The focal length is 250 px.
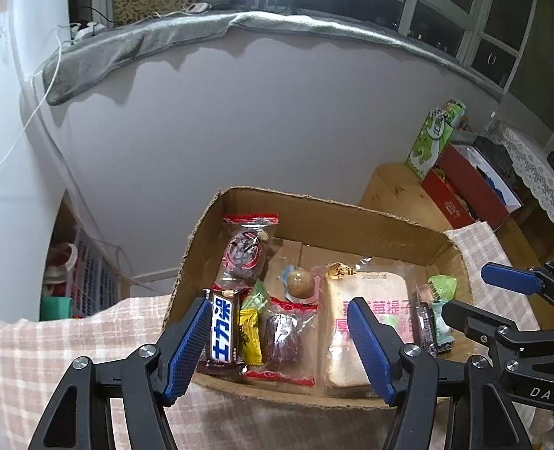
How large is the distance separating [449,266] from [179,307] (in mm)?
269

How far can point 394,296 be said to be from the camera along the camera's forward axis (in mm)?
196

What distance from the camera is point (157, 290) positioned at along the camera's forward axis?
0.905m

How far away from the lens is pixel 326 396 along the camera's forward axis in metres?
0.162

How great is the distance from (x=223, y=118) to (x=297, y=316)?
47.3 centimetres

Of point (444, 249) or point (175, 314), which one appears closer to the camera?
point (175, 314)

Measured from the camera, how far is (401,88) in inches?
22.26

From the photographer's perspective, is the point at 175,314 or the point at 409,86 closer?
the point at 175,314

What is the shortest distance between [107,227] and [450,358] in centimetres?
84.3

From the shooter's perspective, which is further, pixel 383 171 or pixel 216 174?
pixel 383 171

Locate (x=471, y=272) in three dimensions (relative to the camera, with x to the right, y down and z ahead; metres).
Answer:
(0.282, 0.064, 0.271)

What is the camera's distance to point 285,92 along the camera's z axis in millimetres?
509

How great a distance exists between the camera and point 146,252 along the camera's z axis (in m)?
0.783

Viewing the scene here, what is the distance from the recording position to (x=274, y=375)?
0.160 metres

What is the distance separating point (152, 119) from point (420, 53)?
2.304 ft

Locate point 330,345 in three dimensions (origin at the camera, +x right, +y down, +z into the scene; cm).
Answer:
(4.3, 9.5, 17.7)

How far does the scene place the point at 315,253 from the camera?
26.5 centimetres

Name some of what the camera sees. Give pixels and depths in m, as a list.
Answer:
- chocolate bar (222, 334): 0.179 m
